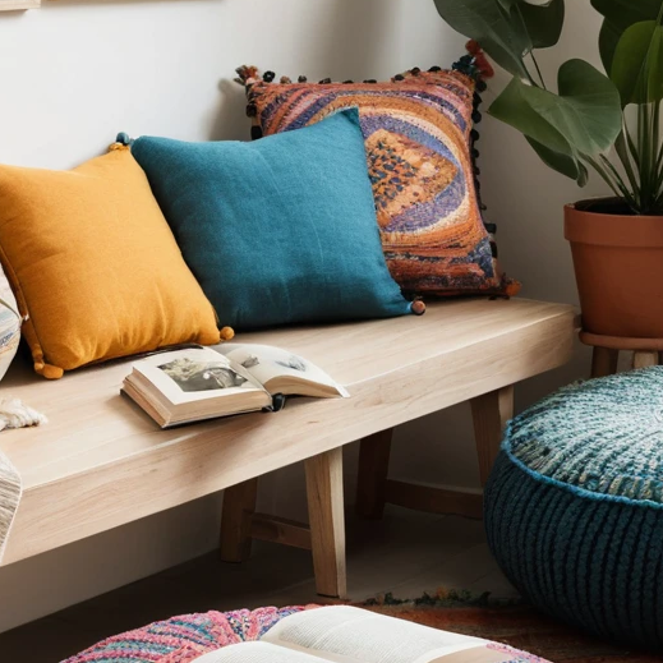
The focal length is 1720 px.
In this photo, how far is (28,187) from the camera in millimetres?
2926

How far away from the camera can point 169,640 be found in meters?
2.22

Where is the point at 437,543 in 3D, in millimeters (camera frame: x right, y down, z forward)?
(226, 452, 3642)

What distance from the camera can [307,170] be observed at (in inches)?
132

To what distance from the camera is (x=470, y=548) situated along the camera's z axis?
3.60m

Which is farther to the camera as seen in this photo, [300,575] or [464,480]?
[464,480]

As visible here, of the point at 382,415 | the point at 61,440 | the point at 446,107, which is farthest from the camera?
the point at 446,107

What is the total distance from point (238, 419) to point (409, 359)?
18.8 inches

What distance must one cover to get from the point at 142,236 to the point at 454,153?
2.84ft

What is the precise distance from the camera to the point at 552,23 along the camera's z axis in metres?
3.79

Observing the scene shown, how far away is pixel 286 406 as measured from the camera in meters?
2.91

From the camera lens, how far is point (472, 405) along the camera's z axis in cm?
354

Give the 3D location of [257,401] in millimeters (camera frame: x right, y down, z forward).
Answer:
(-121, 115, 2816)

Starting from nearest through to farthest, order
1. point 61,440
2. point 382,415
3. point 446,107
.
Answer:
point 61,440
point 382,415
point 446,107

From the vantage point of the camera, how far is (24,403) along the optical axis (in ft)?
9.19

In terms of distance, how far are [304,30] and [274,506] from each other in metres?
1.03

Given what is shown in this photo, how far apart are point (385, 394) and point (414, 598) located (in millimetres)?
444

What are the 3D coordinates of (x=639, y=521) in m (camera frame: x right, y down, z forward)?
(0.50, 0.31, 2.78)

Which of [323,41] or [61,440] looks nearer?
[61,440]

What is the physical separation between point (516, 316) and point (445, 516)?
0.55m

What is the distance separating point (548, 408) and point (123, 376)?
792 mm

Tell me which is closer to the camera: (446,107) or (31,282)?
(31,282)

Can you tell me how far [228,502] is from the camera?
3.50 meters
